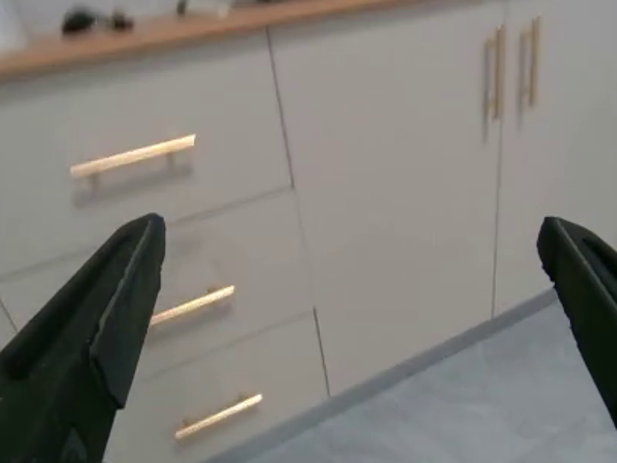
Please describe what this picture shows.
The picture shows a tilted view of pale cabinets and drawers with gold bar handles beneath a wooden countertop, above a grey floor, with dark gripper fingers at the left and right edges.

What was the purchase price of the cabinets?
The price of the cabinets cannot be determined from the photo.

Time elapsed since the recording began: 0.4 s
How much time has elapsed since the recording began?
The elapsed time since the recording began is 0.4 seconds.

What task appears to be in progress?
Possibly approaching cabinets or drawers

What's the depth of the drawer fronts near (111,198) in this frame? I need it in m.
0.633 m

